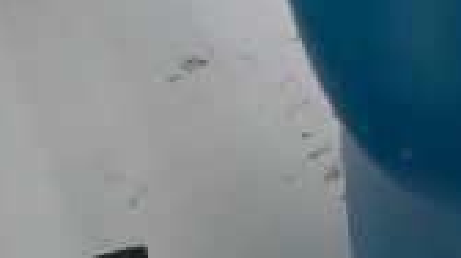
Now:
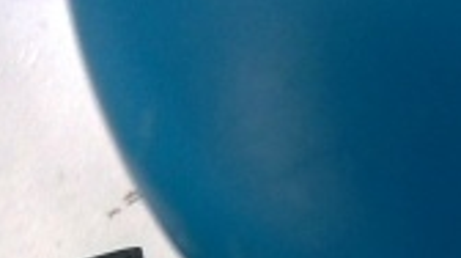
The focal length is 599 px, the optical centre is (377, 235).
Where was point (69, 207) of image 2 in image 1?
[132, 71]
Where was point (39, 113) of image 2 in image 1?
out of view
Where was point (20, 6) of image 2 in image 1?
out of view
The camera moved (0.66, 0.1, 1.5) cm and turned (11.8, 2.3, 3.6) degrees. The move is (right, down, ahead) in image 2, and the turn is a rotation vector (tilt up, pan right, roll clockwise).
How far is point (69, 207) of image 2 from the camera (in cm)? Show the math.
In image 1: (132, 71)
Lens distortion: small
Without the rotation = (132, 71) rotated by (-11.8, -2.3, -3.6) degrees = (106, 213)
Shift in x = 106 - 69 = 37 px
Pixels from centre = 106 - 377 = -271 px
Depth = (focal length × move right - pixels from centre × move ahead) / shift = (599 × 0.66 - (-271) × 1.5) / 37 = (395.34 - (-406.5)) / 37 = 801.84 / 37 = 21.7 cm
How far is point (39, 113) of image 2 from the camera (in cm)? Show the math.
In image 1: out of view, so can't triangulate
Estimated depth ≈ 24.9 cm
